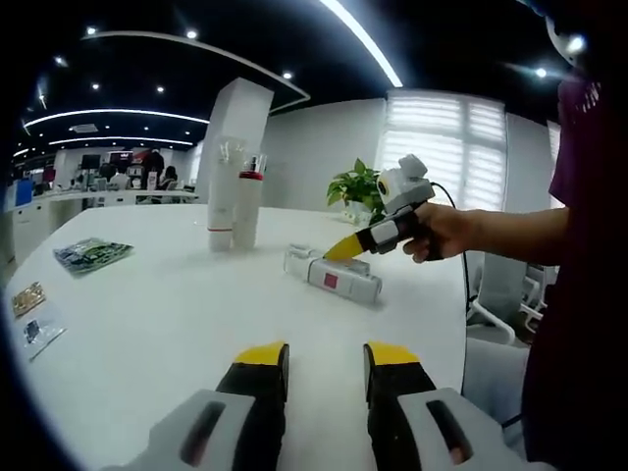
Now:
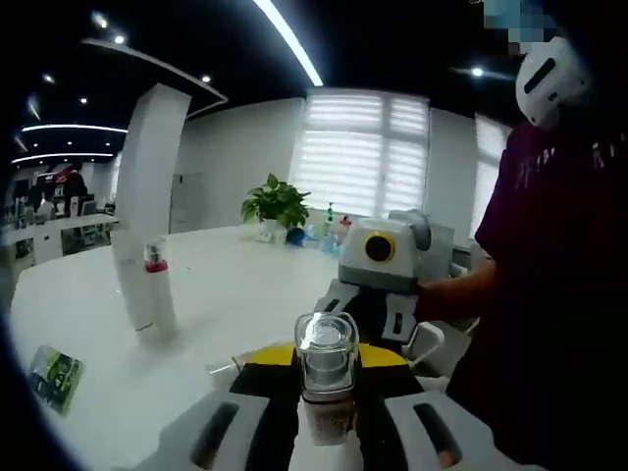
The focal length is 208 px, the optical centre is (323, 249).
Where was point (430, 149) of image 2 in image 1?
[508, 156]
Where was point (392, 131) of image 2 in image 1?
[472, 136]
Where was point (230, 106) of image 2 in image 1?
[312, 104]
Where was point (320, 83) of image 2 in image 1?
[400, 85]
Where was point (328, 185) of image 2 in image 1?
hidden
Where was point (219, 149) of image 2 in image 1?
[303, 144]
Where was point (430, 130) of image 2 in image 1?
[507, 136]
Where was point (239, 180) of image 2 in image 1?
[323, 174]
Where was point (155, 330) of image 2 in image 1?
[231, 242]
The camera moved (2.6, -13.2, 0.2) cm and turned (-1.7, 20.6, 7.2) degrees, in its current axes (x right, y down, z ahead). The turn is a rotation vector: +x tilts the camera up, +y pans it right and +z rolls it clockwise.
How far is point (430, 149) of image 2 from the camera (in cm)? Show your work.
Match in image 1: (508, 156)
Lens distortion: too large to triangulate
Depth by eye ≈ 207.4 cm
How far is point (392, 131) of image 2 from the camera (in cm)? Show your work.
Match in image 1: (472, 136)
Lens distortion: too large to triangulate
Depth by eye ≈ 218.3 cm
